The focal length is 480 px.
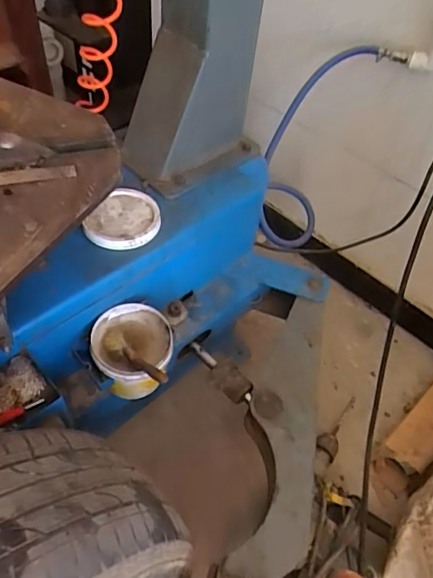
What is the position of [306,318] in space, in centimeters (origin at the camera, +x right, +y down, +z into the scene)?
(17.3, 5.7, 92.1)

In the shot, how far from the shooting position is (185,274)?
2.804 ft

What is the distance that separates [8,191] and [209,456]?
74.8 centimetres

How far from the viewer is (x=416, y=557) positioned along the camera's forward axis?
2.878ft

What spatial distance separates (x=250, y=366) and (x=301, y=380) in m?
0.434

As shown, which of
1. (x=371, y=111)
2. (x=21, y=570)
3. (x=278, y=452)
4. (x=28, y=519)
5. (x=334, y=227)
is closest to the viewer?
(x=21, y=570)

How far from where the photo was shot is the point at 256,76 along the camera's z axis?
1.338m

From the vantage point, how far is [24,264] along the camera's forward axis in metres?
0.470

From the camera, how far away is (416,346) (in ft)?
4.320

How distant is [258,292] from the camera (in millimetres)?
961

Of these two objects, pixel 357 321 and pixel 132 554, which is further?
pixel 357 321

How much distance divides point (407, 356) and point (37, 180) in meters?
1.077

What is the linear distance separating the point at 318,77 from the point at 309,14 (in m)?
0.305

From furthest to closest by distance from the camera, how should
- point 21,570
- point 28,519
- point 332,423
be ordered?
point 332,423 > point 28,519 > point 21,570

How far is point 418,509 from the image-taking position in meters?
0.899

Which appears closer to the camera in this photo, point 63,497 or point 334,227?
point 63,497

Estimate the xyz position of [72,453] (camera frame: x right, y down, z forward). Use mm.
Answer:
(-161, 184, 533)

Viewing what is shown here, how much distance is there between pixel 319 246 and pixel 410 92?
1.386ft

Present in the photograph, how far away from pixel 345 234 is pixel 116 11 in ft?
2.515

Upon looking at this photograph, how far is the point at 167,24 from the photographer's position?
0.758 meters

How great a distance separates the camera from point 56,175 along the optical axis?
1.838ft

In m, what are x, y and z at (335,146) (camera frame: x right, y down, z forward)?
(0.271, -0.326, 1.089)
